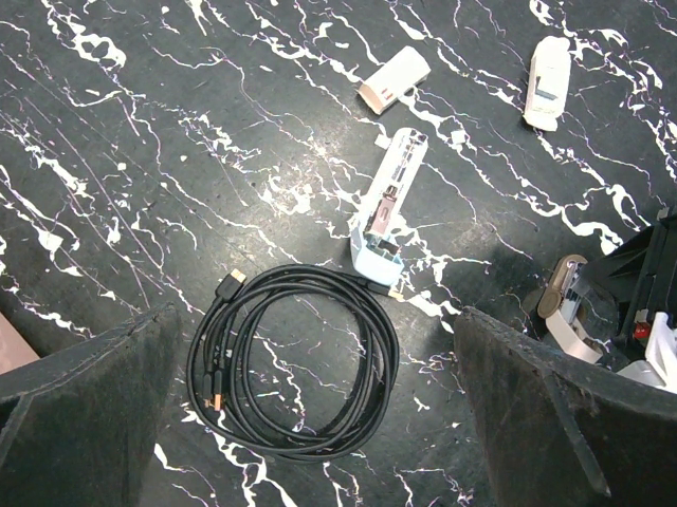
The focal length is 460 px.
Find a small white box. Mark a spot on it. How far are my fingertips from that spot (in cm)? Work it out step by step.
Where the fingertips would meet: at (316, 312), depth ≈ 14.9 cm
Small white box: at (405, 71), depth ≈ 37.9 cm
Ahead = object depth - fingertip depth = 37.9 - 14.9 = 23.0 cm
Right of the fingertips ≈ 7.0 cm
Down from the fingertips ≈ -17.3 cm
Total distance = √(ahead² + right² + down²) = √(23.0² + 7.0² + (-17.3)²) = 29.6 cm
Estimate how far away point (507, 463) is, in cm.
10.7
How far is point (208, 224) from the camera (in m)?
0.371
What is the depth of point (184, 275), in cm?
36.6
